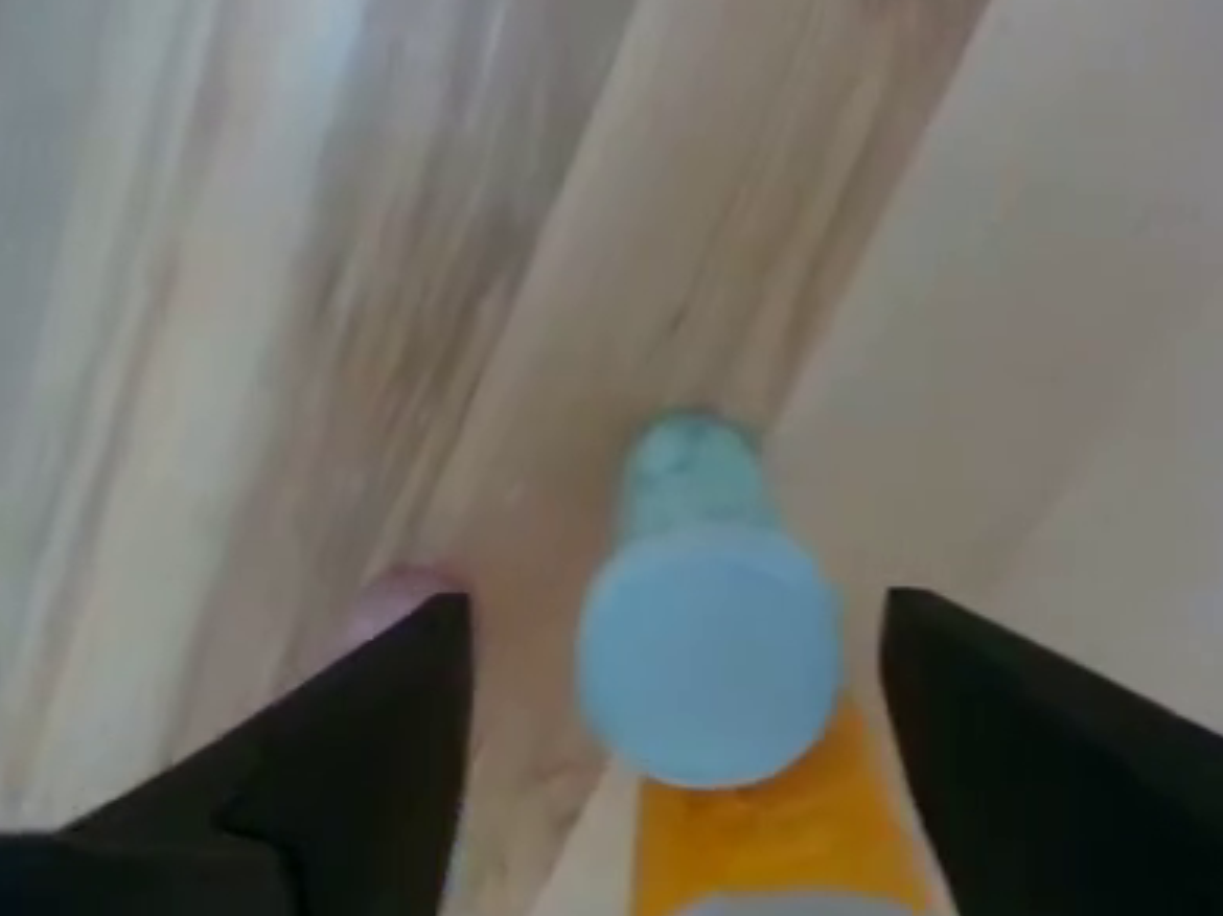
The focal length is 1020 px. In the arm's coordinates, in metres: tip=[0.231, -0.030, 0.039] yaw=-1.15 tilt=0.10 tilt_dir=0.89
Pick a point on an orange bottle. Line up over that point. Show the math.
Orange bottle: at (747, 826)
Spot straight below the gripper: (678, 639)
Gap right in the picture ≈ 0.009 m
Gap up in the picture ≈ -0.025 m
Picture right, in the arm's axes = (cos(yaw), sin(yaw)) = (cos(-1.15), sin(-1.15)) = (0.408, -0.913)
Picture up, in the arm's axes = (-sin(yaw), cos(yaw)) = (0.913, 0.408)
Move = gap right × picture right + gap up × picture up = 0.009 × (0.408, -0.913) + (-0.025) × (0.913, 0.408) = (-0.019, -0.018) m
New position = tip + move = (0.231, -0.030) + (-0.019, -0.018) = (0.212, -0.048) m
Length of the move = √((-0.019)² + (-0.018)²) = 0.026 m
Lined up before the move (within 0.02 m)? 0.026 ≥ 0.02, so no
